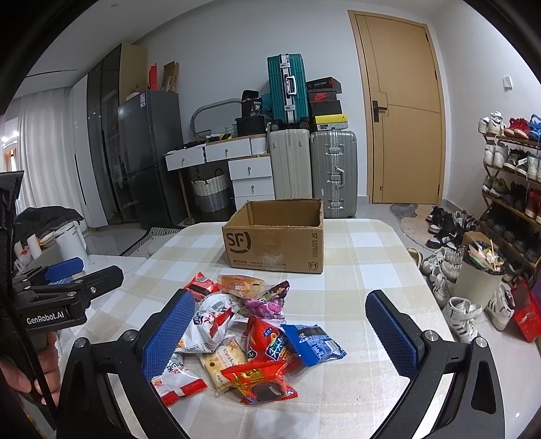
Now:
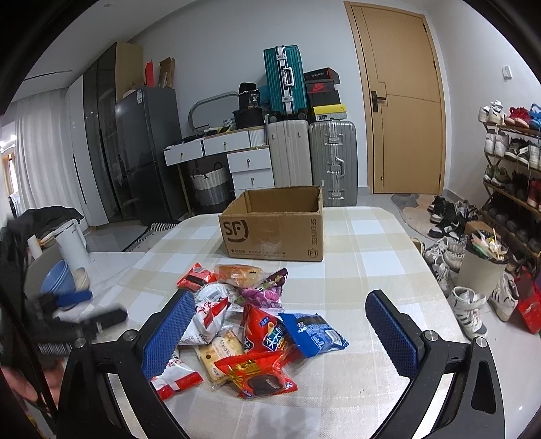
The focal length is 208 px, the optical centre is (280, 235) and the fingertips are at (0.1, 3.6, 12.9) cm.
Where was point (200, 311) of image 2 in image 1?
[205, 321]
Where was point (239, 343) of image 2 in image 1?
[242, 352]
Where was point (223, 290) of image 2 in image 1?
[226, 301]
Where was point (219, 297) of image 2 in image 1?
[223, 307]
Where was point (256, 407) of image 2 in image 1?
[258, 413]
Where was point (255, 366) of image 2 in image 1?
[260, 374]
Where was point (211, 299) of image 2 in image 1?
[215, 309]
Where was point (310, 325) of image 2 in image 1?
[311, 335]
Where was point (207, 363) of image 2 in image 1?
[211, 370]
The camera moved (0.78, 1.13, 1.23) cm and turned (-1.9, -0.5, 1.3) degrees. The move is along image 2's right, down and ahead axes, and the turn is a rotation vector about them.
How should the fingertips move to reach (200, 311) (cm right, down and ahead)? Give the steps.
In image 1: (205, 321)
Lens distortion: significant, but it mostly cancels in the depth
Corrected for the turn = (205, 321) rotated by (1.9, 0.5, -1.3) degrees = (210, 314)
Disparity in x = 210 - 200 = 10 px
Pixels from centre = 210 - 280 = -70 px
Depth = (focal length × move right - pixels from centre × move ahead) / disparity = (208 × 0.78 - (-70) × 1.23) / 10 = (162.24 - (-86.1)) / 10 = 248.34 / 10 = 24.8 cm
Right of the camera ≈ -10.6 cm
Down from the camera ≈ 10.2 cm
From the fingertips = (right, down, depth) - fingertips = (-10.6, 10.2, 24.8) - (0.1, 3.6, 12.9) = (-10.7, 6.6, 11.9) cm
Between the fingers? no
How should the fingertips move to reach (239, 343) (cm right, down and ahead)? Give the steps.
In image 1: (242, 352)
Lens distortion: too large to triangulate
Estimated depth ≈ 24.8 cm
Right of the camera ≈ -5.4 cm
Down from the camera ≈ 14.6 cm
From the fingertips = (right, down, depth) - fingertips = (-5.4, 14.6, 24.8) - (0.1, 3.6, 12.9) = (-5.5, 11.0, 11.9) cm
Between the fingers? no
